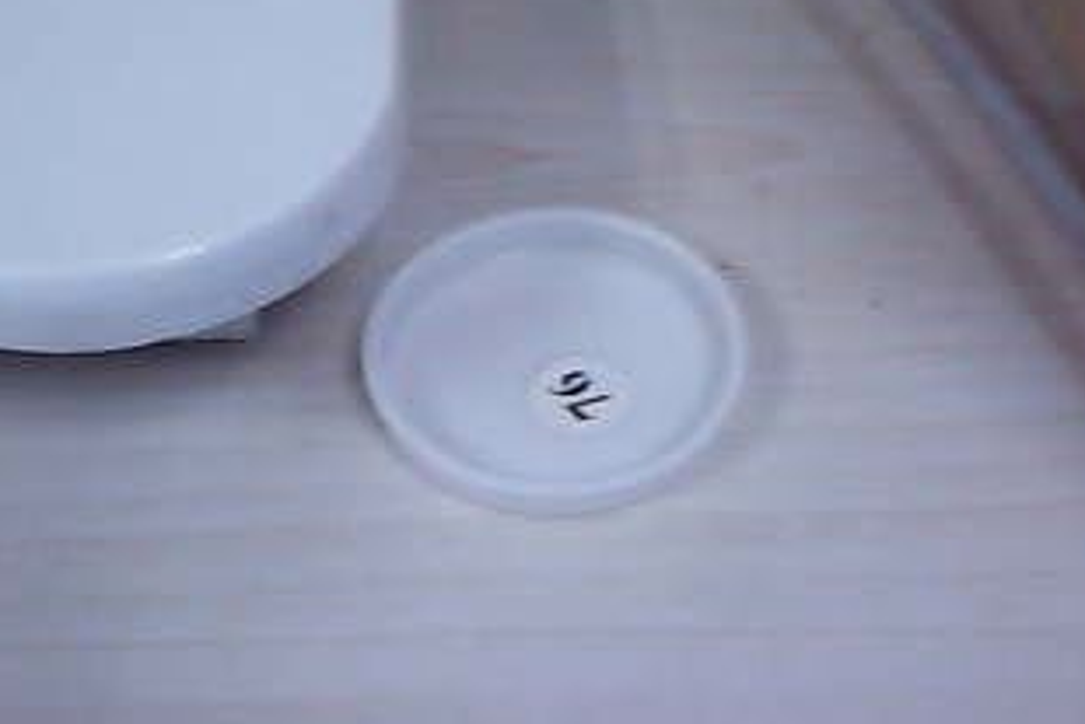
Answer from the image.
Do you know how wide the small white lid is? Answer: Just about 67 millimetres.
